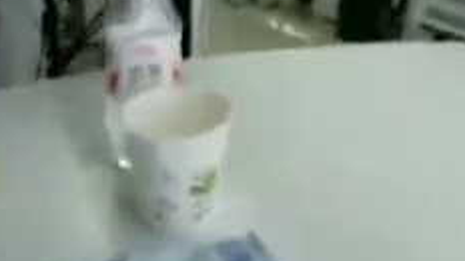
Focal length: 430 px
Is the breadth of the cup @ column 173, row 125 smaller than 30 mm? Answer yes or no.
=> No
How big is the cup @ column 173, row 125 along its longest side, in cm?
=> ~9.3 cm
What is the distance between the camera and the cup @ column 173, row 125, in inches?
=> ~11.5 in
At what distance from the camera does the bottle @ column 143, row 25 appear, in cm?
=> ~28.0 cm
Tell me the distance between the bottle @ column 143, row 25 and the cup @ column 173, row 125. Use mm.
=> ~73 mm
